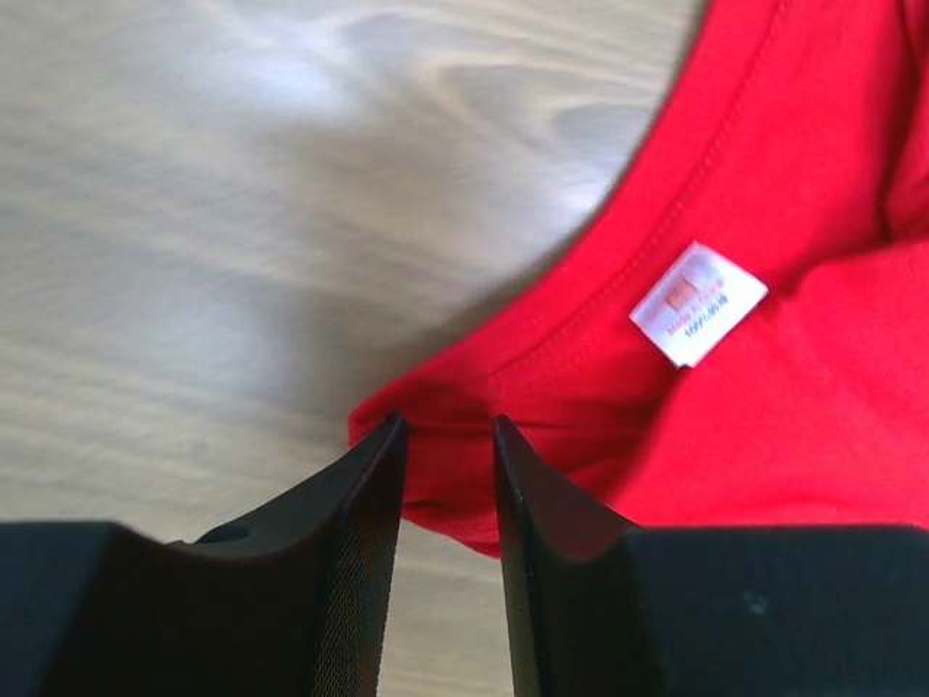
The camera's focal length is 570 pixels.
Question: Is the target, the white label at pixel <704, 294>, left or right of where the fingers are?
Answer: right

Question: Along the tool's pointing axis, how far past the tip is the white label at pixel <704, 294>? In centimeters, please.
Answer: 2

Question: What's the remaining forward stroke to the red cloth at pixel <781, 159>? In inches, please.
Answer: 2

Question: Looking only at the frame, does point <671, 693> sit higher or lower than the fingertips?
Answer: lower

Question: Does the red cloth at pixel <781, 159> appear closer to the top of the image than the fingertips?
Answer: yes

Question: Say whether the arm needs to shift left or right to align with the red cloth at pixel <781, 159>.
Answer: right

